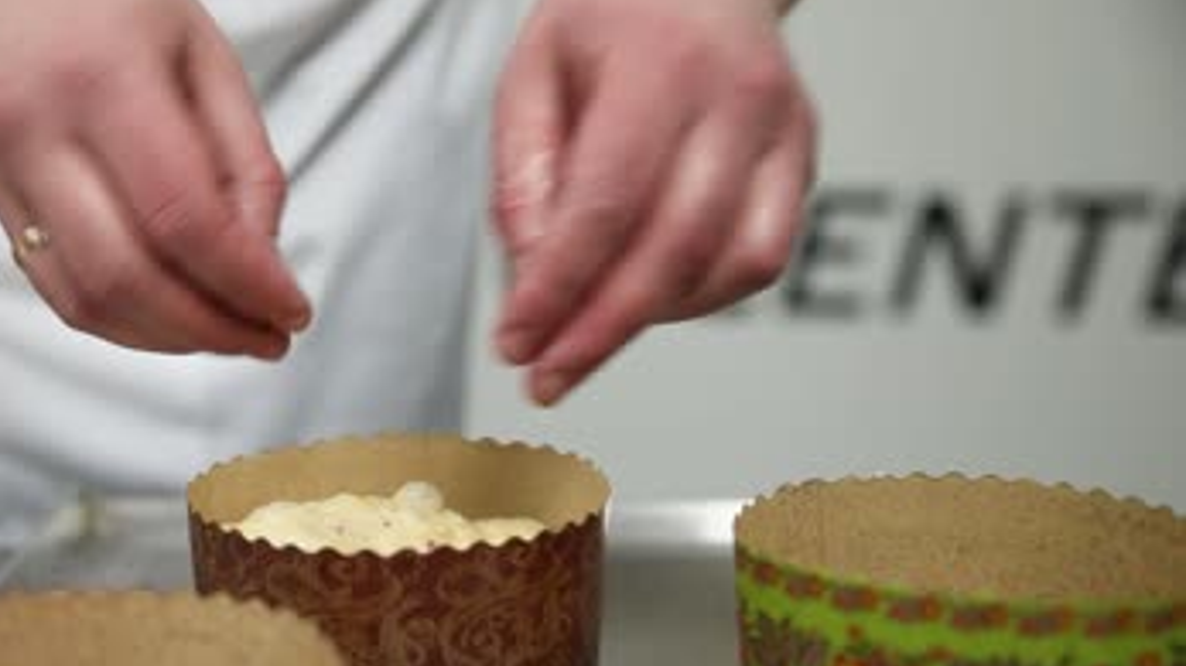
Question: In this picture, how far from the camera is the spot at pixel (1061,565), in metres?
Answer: Maybe 0.788m.

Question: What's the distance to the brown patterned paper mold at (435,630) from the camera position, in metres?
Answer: Around 0.762m.

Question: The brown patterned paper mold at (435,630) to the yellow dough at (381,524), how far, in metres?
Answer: I'd say 0.065m.

